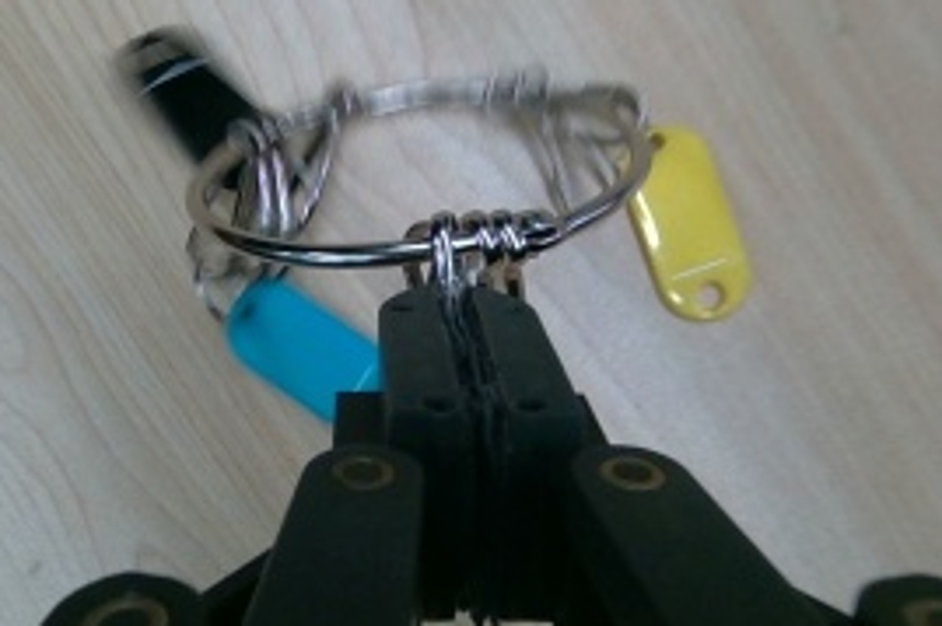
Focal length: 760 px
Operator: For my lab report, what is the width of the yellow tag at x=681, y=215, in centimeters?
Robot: approximately 2.3 cm
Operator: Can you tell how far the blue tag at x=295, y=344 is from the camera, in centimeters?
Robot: approximately 18.0 cm
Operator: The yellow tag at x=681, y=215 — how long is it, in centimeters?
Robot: approximately 4.7 cm
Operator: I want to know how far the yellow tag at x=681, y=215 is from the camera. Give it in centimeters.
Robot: approximately 18.2 cm
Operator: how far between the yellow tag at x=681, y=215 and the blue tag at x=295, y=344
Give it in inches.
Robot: approximately 3.8 in
